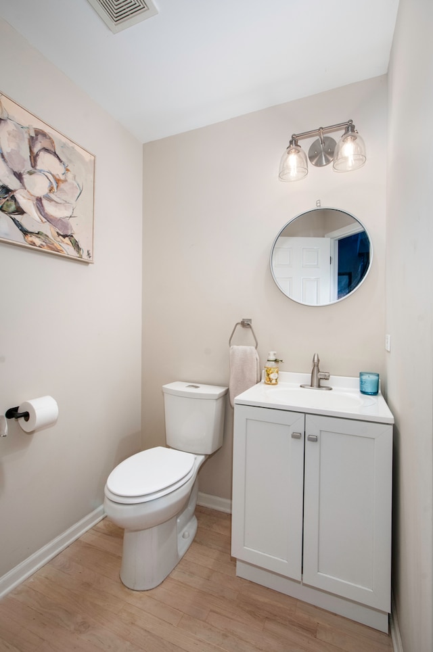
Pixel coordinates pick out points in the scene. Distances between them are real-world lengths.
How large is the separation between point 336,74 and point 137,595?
2.70 m

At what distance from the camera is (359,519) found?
3.84ft

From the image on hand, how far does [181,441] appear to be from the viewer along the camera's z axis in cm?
179

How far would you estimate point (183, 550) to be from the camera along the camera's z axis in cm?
157

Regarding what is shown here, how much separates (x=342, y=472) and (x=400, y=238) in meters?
0.95

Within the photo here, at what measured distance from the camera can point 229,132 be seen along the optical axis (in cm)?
193

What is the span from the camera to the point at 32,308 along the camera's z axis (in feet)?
4.74

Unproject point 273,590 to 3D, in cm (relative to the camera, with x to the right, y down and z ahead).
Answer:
(26, 120, 137)

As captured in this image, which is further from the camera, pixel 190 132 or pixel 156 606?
pixel 190 132

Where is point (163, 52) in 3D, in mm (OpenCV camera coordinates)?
(-262, -1349, 1487)

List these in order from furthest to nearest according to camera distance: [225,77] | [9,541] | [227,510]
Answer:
1. [227,510]
2. [225,77]
3. [9,541]

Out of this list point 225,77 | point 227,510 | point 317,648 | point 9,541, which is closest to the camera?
point 317,648

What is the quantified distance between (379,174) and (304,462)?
1.47m

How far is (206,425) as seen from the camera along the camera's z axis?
5.79 ft

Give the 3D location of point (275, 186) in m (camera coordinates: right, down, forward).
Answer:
(0.35, -0.83, 1.79)

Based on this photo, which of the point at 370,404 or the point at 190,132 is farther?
the point at 190,132

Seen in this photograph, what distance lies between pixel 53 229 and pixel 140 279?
743 millimetres

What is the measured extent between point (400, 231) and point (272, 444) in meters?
1.03

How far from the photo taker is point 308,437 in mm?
1248

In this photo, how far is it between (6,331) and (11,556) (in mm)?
999

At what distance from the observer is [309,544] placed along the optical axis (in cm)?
125

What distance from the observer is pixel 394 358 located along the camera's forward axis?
1278 millimetres
